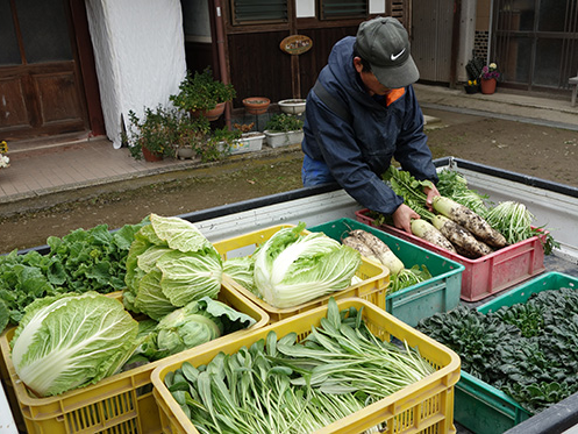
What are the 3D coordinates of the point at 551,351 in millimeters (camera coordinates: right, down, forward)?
(1206, 620, 2521)

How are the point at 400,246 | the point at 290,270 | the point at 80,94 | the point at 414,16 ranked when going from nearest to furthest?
the point at 290,270
the point at 400,246
the point at 80,94
the point at 414,16

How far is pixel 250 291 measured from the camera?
2.78 meters

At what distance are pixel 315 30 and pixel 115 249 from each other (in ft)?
30.7

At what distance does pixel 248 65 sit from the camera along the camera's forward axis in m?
10.8

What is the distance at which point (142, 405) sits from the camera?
7.10 feet

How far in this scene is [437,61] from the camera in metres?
16.8

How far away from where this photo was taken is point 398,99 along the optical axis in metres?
3.73

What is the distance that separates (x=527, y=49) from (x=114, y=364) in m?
15.0

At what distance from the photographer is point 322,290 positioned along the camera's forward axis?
2.49 m

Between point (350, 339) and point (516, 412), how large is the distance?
722 mm

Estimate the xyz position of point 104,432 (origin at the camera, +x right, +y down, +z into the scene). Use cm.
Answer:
(-67, 79, 211)

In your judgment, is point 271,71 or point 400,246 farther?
point 271,71

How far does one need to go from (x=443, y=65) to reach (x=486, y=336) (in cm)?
1537

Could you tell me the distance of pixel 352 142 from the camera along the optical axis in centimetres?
361

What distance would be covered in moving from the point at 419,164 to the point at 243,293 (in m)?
1.93

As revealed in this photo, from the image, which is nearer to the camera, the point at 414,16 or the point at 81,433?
the point at 81,433

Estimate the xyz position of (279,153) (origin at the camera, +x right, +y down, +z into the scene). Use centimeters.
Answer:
(-17, -118, 1044)

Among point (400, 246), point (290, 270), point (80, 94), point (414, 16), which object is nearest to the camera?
point (290, 270)

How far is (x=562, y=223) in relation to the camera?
12.3 ft

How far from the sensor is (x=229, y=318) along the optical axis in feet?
7.65

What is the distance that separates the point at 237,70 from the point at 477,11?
8.29m
